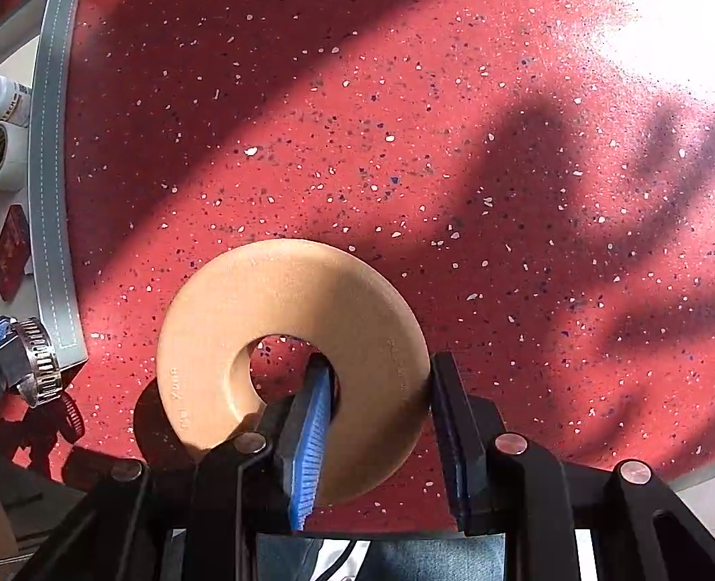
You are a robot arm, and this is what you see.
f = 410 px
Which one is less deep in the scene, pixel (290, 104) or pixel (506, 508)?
pixel (506, 508)

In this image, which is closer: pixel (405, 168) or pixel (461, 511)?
pixel (461, 511)

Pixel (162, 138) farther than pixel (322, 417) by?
10.6 cm

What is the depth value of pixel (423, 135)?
19.1 cm

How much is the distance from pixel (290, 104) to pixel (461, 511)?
19.7 cm

